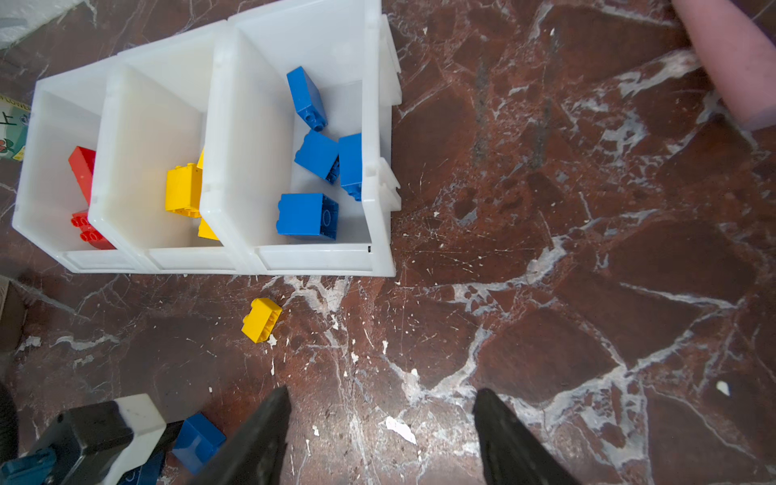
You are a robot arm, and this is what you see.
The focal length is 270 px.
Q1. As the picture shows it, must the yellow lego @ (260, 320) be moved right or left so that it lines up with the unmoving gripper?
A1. Right.

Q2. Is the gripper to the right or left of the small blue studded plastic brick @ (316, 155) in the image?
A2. Right.

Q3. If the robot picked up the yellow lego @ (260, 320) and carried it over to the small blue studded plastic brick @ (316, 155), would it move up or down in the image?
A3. Up.

